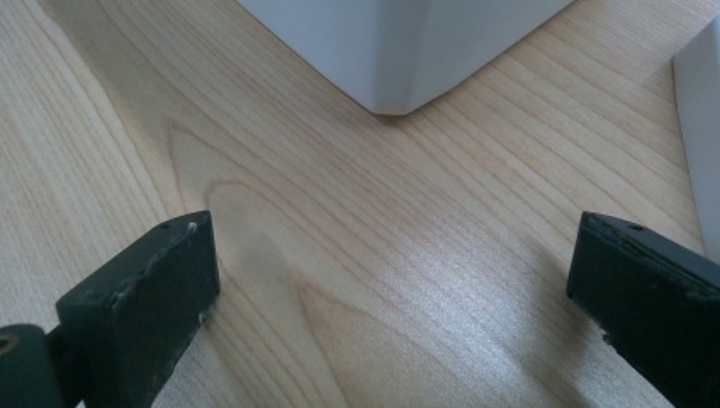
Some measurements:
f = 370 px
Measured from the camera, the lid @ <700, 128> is 11.5 centimetres away.
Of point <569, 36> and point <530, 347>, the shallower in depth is point <530, 347>.
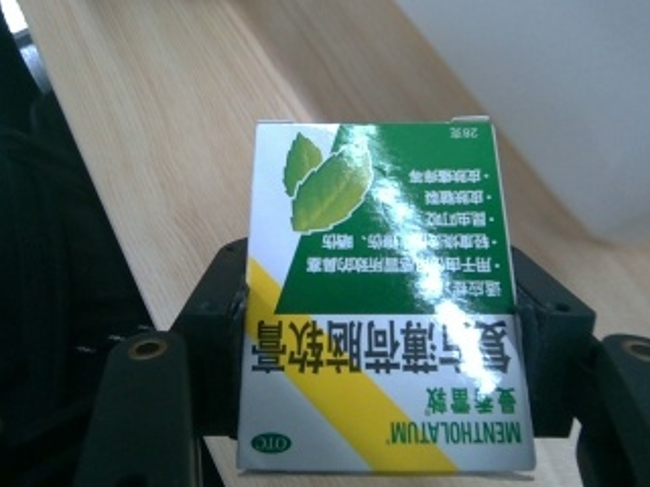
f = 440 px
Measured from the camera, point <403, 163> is 8.2 centimetres away.
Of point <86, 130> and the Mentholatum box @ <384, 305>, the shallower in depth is the Mentholatum box @ <384, 305>.
